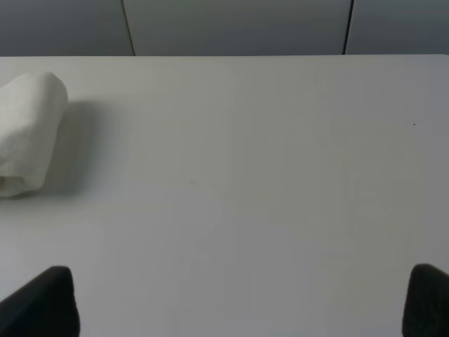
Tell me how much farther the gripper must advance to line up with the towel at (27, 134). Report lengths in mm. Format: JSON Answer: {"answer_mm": 353}
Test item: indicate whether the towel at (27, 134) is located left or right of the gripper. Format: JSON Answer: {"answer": "left"}
